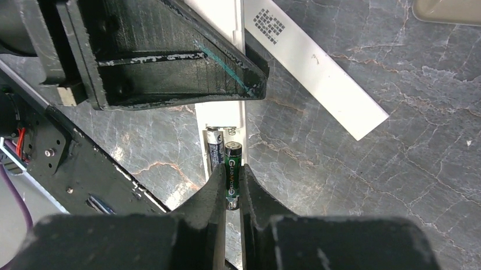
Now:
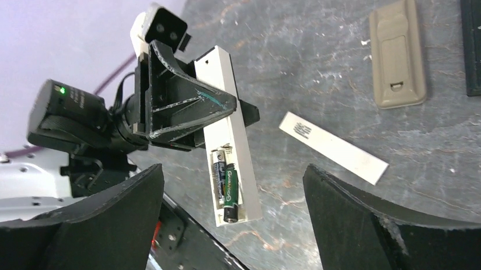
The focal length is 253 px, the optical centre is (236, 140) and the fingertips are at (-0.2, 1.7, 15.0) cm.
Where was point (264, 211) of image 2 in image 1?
[190, 142]
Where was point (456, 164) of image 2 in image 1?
[478, 136]
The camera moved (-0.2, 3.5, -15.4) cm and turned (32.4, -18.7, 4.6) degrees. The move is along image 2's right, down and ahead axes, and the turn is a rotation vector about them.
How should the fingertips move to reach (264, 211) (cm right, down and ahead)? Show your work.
Match in image 1: (190, 142)
Lens distortion: small
With the camera's turn undone = (190, 142) rotated by (-32.4, 18.7, -4.6) degrees = (282, 305)
Disparity in y = 305 - 211 = 94 px
Pixels from centre = 305 - 140 = 165 px
Depth = (focal length * move down - pixels from centre * move ahead) / disparity = (253 * 3.5 - 165 * (-15.4)) / 94 = (885.5 - (-2541)) / 94 = 3426.5 / 94 = 36.5 cm
Right of the camera ~ 4.1 cm
Down from the camera ~ 10.4 cm
Offset = (right, down, depth) - fingertips = (4.1, 10.4, 36.5) - (-0.2, 1.7, 15.0) = (4.3, 8.7, 21.5) cm
Is that point where the fingertips would close? no
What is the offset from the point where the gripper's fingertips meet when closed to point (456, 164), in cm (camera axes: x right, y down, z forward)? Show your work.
Match in image 1: (478, 136)
Lens distortion: small
With the camera's turn undone = (478, 136) rotated by (-32.4, 18.7, -4.6) degrees = (819, 303)
Disparity in x = 819 - 456 = 363 px
Pixels from centre = 819 - 236 = 583 px
Depth = (focal length * move right - pixels from centre * move ahead) / disparity = (253 * (-0.2) - 583 * (-15.4)) / 363 = (-50.6 - (-8978.2)) / 363 = 8927.6 / 363 = 24.6 cm
Right of the camera ~ 21.7 cm
Down from the camera ~ 2.4 cm
Offset = (right, down, depth) - fingertips = (21.7, 2.4, 24.6) - (-0.2, 1.7, 15.0) = (21.9, 0.7, 9.6) cm
Is that point where the fingertips would close? no
